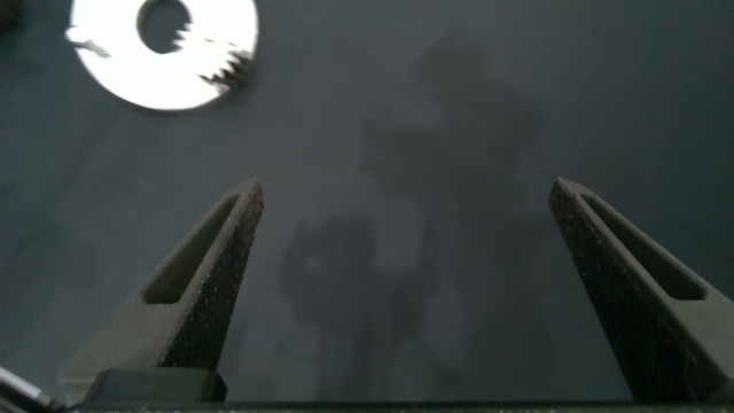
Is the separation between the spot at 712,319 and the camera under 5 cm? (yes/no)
no
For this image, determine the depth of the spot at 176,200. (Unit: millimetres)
312 mm
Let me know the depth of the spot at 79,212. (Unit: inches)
12.1 in
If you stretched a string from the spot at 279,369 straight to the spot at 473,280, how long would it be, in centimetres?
18.2 cm
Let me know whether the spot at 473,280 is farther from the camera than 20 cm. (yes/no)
yes
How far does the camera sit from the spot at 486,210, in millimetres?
329 mm
